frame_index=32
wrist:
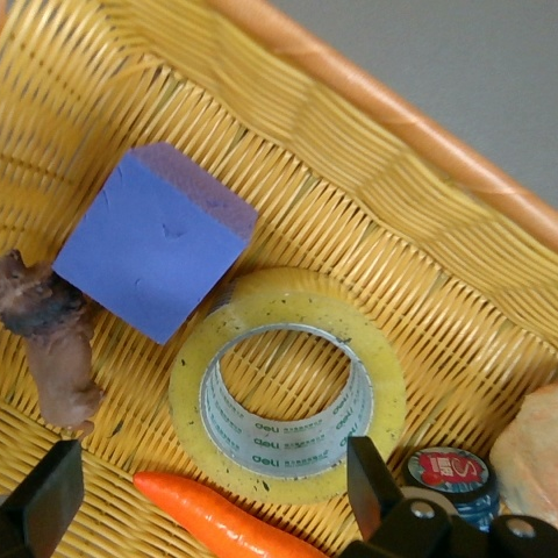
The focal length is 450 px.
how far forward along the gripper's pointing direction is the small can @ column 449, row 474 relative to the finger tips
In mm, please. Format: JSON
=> {"estimate_mm": 62}
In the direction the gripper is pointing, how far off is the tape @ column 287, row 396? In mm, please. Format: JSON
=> {"estimate_mm": 89}
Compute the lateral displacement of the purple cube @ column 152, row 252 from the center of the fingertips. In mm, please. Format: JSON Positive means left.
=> {"left_mm": 26}
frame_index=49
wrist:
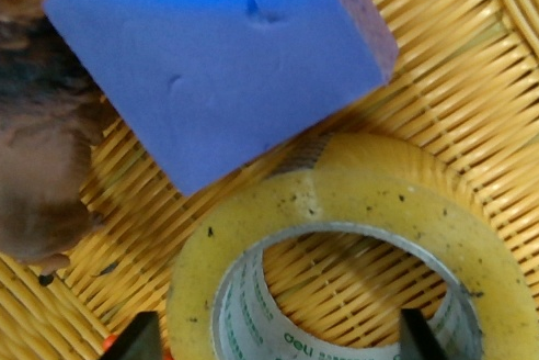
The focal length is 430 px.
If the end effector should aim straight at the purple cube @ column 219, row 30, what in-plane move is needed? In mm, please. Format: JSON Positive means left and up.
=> {"left_mm": 9, "up_mm": 96}
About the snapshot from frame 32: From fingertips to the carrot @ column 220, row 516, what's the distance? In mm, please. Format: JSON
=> {"estimate_mm": 123}
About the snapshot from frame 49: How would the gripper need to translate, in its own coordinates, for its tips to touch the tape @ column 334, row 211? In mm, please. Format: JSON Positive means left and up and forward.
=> {"left_mm": -17, "up_mm": 54, "forward_mm": -50}
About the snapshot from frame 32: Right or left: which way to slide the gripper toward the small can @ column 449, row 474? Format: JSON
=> {"estimate": "right"}
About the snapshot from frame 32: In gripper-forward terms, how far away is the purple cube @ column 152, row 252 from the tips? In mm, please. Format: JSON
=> {"estimate_mm": 22}
